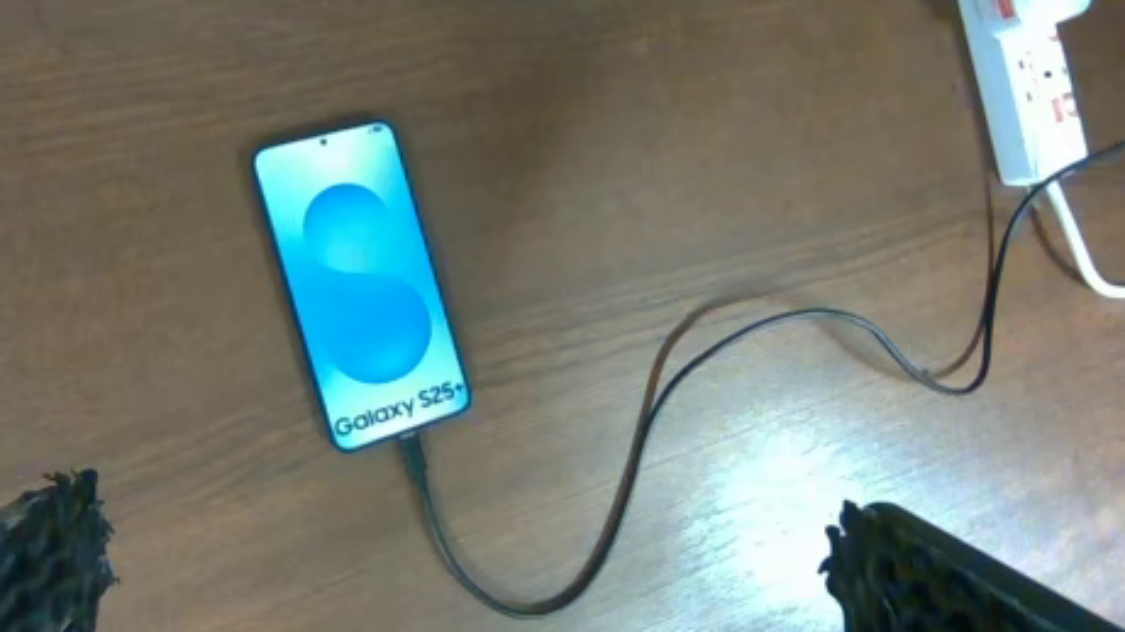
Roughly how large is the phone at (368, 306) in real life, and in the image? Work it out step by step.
Physical size: about 15.7 cm
Edge pixels: (317, 134), (405, 431)
Size in pixels = sqrt((405 - 317)^2 + (431 - 134)^2) = 310 px
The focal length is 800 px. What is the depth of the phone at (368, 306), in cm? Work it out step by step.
Distance from the camera = focal length * physical size / size in pixels = 800 * 15.7 / 310 = 40.5 cm
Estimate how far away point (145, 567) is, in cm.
36.9
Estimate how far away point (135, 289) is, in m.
0.377
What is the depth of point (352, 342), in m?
0.400
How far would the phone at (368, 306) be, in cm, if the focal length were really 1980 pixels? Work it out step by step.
Distance from the camera = focal length * physical size / size in pixels = 1980 * 15.7 / 310 = 100.3 cm
